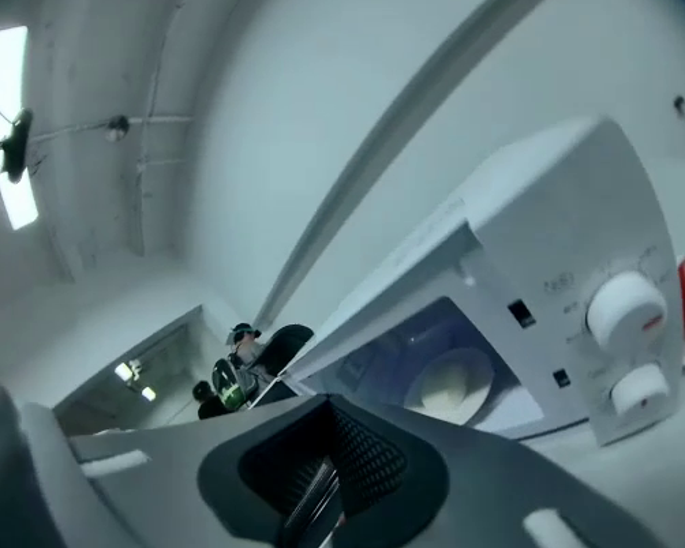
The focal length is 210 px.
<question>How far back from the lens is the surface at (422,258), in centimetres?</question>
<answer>~12.5cm</answer>
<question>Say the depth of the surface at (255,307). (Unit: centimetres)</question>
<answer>~196.0cm</answer>
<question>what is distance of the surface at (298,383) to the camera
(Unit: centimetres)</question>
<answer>~30.0cm</answer>
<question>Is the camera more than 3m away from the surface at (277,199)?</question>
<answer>nope</answer>
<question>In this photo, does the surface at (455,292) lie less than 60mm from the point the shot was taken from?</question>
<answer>nope</answer>
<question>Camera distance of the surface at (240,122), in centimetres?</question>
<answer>~122.2cm</answer>
